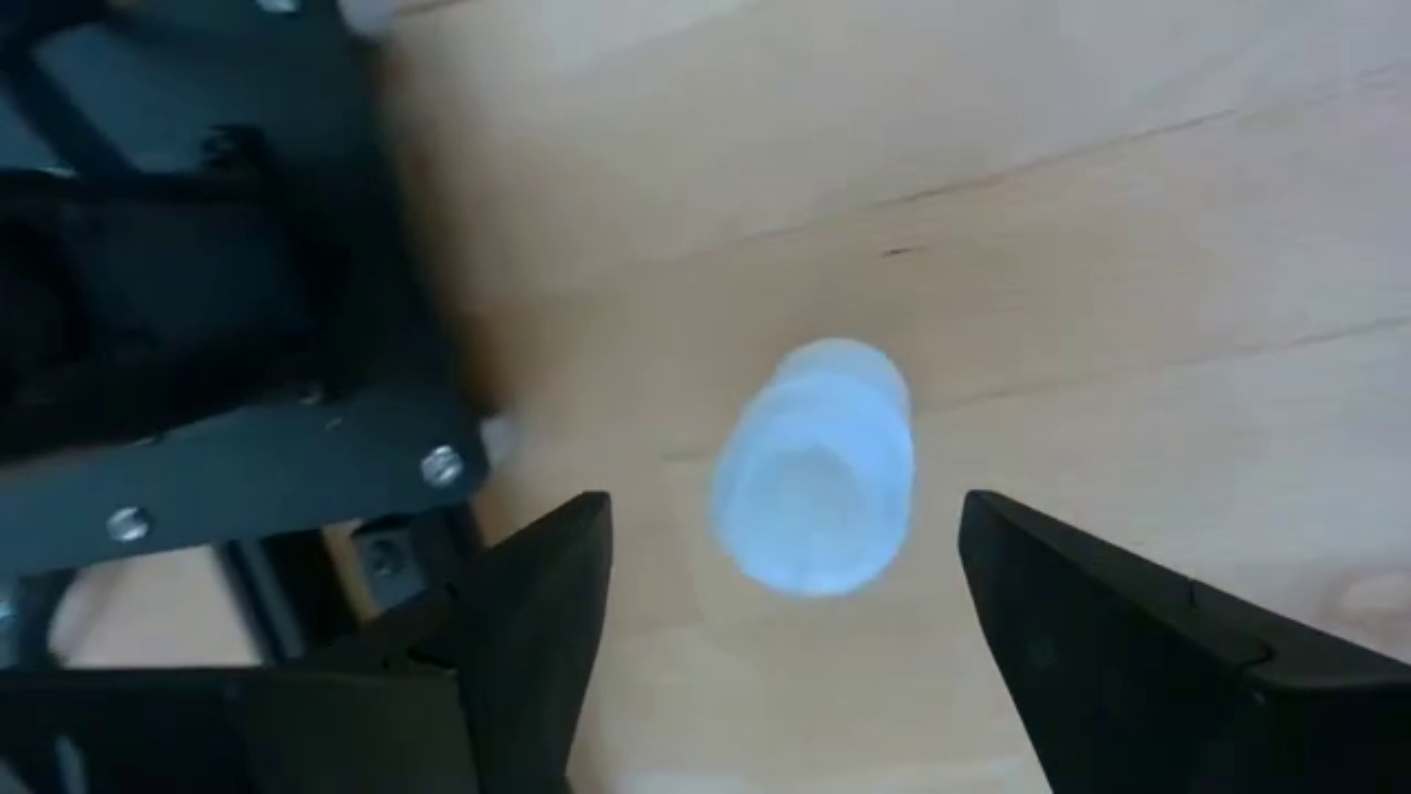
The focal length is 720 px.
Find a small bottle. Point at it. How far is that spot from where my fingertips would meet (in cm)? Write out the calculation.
Where the fingertips would meet: pixel (778, 529), depth ≈ 11.0 cm
Small bottle: pixel (816, 470), depth ≈ 11.3 cm
Forward = object depth - fingertip depth = 11.3 - 11.0 = 0.3 cm
Right of the fingertips ≈ 0.6 cm
Down from the fingertips ≈ -0.9 cm
Straight-line distance = sqrt(forward^2 + right^2 + down^2) = sqrt(0.3^2 + 0.6^2 + (-0.9)^2) = 1.1 cm
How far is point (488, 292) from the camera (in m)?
0.185
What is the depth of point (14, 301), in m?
0.109
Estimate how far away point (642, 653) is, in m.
0.202
